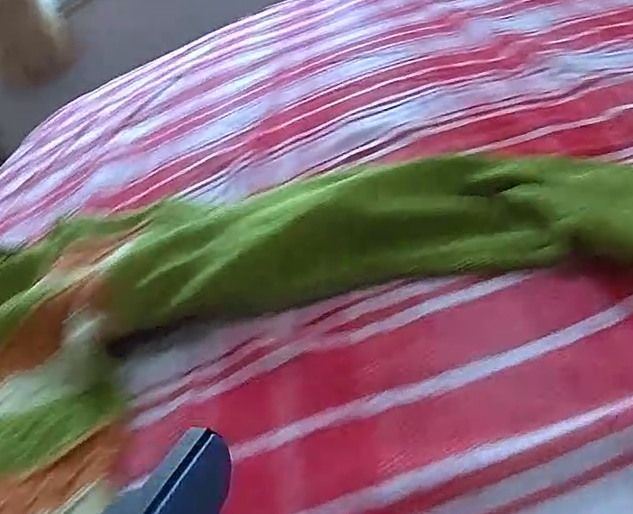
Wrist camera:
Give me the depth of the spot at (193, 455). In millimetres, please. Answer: ~104 millimetres
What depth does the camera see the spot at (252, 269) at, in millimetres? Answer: ~269 millimetres
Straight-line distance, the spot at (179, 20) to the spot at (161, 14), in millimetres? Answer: ~84 millimetres
